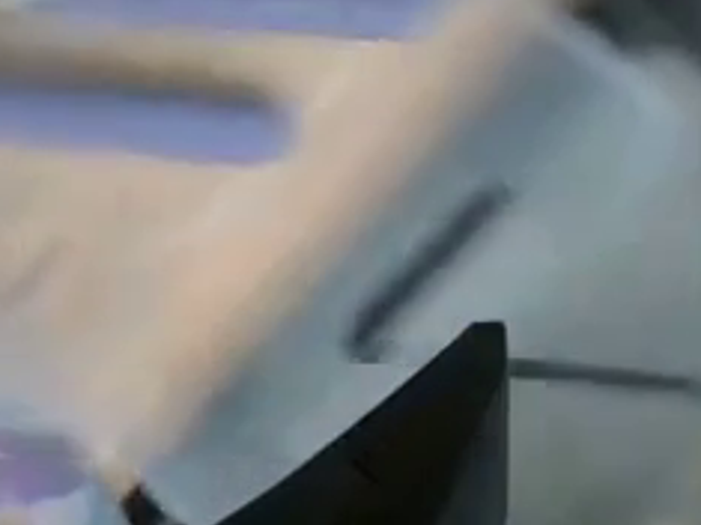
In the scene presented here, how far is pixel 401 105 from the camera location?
0.253m

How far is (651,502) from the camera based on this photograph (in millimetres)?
3273

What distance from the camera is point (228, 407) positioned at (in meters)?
0.333

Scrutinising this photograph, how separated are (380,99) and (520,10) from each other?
0.042 metres

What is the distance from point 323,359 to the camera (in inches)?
13.08

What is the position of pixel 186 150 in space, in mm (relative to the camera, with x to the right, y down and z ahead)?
(-37, -27, 238)

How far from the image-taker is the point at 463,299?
0.337m

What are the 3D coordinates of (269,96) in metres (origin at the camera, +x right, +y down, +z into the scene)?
(-0.018, -0.039, 0.235)

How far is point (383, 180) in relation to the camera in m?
0.273

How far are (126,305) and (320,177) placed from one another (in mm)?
62

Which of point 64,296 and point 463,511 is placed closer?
point 463,511

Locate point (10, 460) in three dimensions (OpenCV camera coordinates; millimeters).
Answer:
(-96, 57, 309)

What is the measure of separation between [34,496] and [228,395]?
63mm

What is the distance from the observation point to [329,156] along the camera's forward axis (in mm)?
257

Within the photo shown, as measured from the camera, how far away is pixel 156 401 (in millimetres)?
316

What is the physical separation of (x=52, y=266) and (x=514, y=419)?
2.089 m

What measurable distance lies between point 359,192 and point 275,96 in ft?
0.156

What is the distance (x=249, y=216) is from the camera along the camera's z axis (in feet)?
0.869

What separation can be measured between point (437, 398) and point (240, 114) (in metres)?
0.161

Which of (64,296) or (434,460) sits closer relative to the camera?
(434,460)
